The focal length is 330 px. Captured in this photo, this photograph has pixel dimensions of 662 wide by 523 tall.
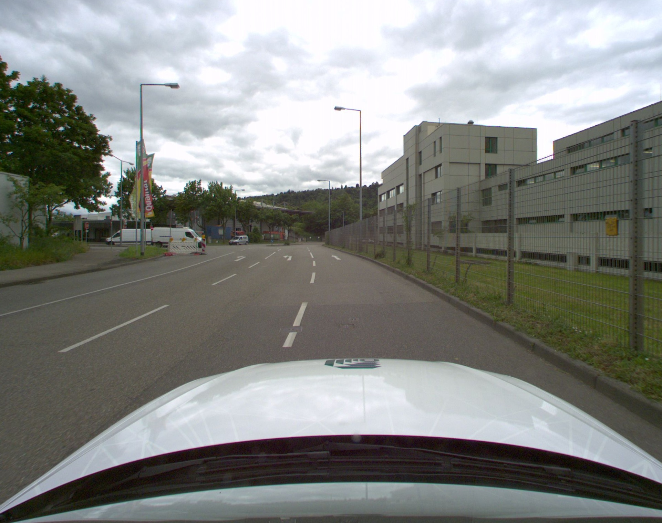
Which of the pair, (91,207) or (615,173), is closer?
(615,173)

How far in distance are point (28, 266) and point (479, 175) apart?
4380 centimetres

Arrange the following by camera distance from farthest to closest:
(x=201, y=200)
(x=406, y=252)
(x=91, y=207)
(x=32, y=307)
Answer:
(x=201, y=200) > (x=91, y=207) > (x=406, y=252) > (x=32, y=307)

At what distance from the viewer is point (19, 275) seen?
13.2 m

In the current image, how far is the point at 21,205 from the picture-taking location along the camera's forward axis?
17675 millimetres

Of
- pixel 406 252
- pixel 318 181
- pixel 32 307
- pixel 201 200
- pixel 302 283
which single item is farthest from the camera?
pixel 201 200

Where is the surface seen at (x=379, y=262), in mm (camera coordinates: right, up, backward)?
(2535, -7, -16869)

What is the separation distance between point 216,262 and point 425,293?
47.0 feet

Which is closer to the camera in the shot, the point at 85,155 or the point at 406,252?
the point at 406,252

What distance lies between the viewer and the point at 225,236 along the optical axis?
6812cm

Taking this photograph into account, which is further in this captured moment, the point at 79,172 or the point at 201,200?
the point at 201,200

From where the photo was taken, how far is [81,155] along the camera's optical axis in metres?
20.5

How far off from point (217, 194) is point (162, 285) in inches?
2276

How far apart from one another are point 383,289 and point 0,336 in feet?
25.3

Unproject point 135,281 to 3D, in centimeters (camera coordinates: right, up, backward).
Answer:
(-700, -65, -1254)

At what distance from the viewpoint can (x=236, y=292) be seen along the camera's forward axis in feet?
30.9

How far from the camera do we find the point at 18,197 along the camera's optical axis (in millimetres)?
18050

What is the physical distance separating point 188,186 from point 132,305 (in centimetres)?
6211

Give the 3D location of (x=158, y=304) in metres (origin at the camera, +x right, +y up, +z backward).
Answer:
(-3.97, -0.96, -8.09)

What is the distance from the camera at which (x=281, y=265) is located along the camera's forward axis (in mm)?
17424

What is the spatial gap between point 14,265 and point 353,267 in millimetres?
14771

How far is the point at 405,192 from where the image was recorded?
56275mm

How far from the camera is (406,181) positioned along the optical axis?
5560 cm
